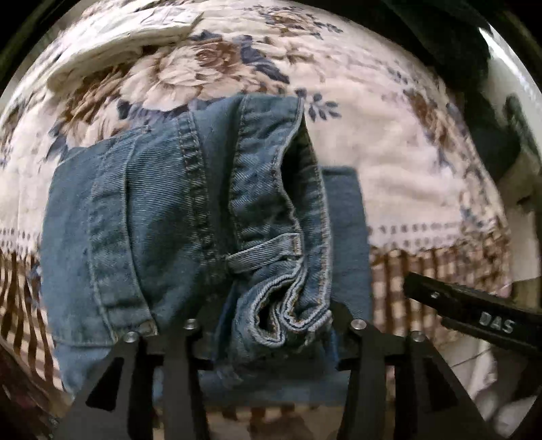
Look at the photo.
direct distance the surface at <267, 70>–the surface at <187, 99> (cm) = 11.5
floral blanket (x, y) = <390, 142>
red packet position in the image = Not in frame.
